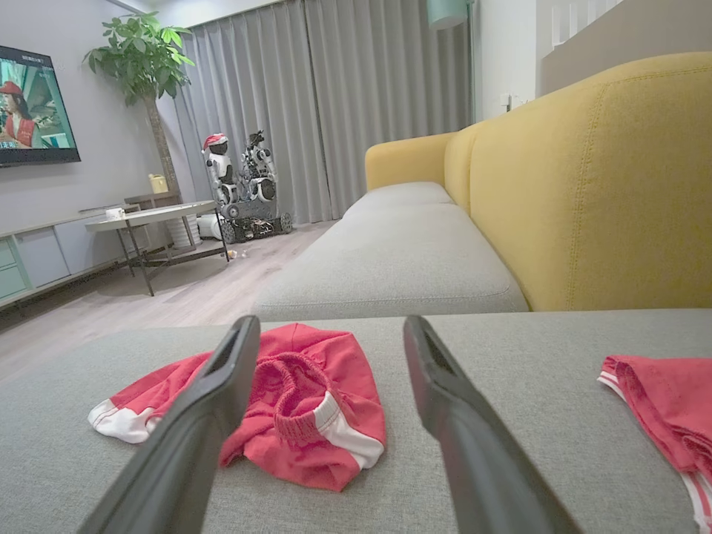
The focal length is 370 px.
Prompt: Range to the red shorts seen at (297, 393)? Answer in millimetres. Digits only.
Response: 283

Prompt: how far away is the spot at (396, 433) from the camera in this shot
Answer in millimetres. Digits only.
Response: 281

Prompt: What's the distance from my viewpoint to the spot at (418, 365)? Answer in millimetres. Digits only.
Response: 89

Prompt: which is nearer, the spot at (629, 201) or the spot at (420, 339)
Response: spot at (420, 339)

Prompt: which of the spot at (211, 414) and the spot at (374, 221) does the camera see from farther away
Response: spot at (374, 221)

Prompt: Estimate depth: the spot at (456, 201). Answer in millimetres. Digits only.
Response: 1958

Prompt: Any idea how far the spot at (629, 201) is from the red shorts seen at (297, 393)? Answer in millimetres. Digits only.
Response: 531

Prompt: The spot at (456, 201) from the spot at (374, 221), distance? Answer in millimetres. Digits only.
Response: 781

